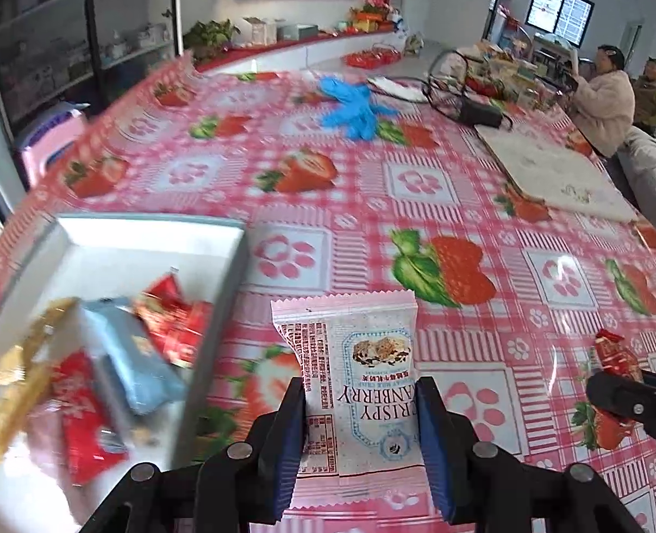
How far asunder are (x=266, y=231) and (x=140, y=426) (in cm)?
17.8

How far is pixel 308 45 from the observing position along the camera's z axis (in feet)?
6.93

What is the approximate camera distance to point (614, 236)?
12.59 inches

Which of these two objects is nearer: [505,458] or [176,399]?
[505,458]

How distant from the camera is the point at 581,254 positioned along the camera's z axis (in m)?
0.28

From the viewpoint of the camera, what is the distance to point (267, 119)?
43.1cm

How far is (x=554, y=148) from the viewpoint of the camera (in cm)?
44.9

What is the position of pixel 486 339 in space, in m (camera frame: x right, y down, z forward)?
(0.112, 0.050, 0.214)

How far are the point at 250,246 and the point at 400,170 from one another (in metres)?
0.19

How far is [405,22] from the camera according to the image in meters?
3.22

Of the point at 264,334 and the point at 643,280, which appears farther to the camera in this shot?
the point at 643,280

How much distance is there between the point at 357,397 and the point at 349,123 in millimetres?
391

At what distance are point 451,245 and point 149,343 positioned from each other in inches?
9.72

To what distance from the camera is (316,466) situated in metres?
0.10

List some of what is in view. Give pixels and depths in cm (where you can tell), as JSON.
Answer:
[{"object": "blue glove", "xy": [356, 101], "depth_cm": 42.6}, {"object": "red packet", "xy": [611, 354]}, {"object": "white mat", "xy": [554, 172], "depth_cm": 38.4}, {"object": "white cranberry crisp packet", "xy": [356, 368], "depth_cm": 11.1}, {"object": "grey tray", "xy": [152, 229], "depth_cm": 24.1}]

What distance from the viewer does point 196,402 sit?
0.16 meters

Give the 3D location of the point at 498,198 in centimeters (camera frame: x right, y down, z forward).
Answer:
(18.8, -8.1, 33.4)

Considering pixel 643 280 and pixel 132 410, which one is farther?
pixel 643 280
